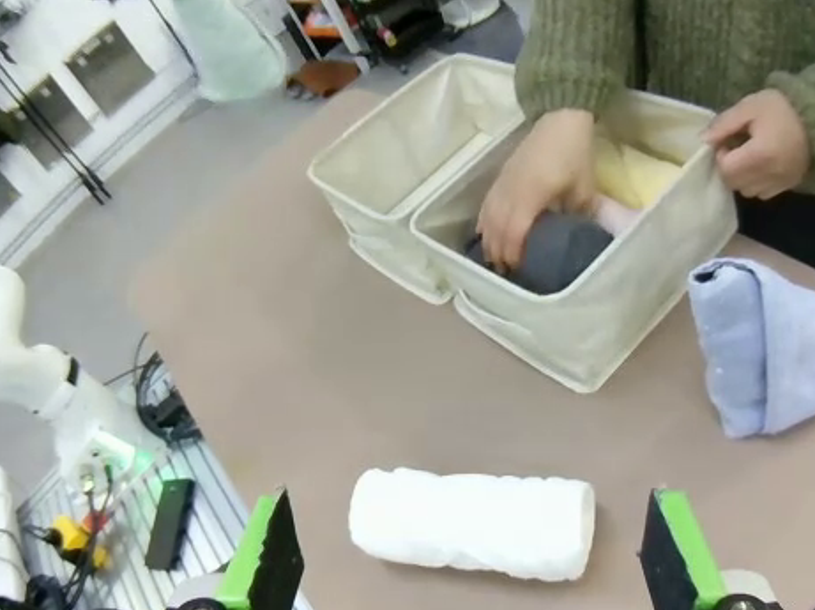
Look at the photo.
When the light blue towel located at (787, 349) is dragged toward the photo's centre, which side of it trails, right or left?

Right.

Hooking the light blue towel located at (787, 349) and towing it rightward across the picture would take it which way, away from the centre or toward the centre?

Away from the centre.

